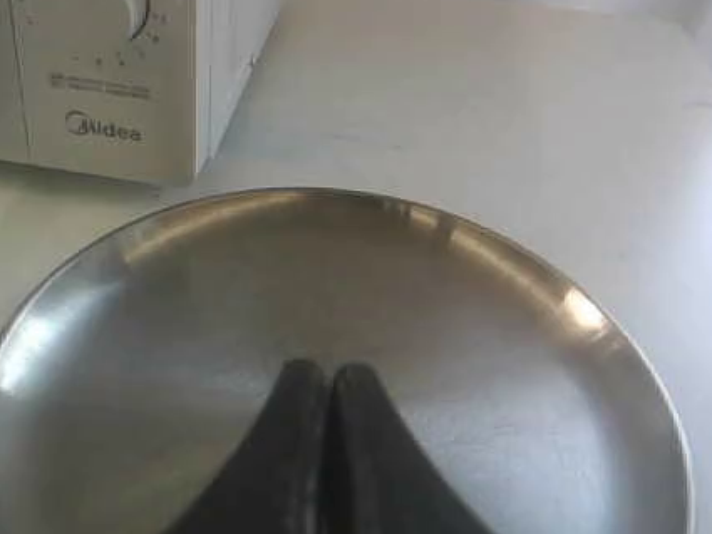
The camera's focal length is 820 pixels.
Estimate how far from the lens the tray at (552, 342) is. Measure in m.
Approximately 0.358 m
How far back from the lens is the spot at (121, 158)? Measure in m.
Approximately 0.401 m
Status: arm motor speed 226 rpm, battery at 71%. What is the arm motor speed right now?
The arm motor speed is 226 rpm.
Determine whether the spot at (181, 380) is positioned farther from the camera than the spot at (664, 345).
No
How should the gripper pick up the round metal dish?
Grip it by the rim and keep it level.
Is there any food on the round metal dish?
No, the round metal dish is empty.
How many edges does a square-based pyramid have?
eight edges
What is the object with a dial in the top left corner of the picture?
a Midea kitchen appliance, likely a microwave
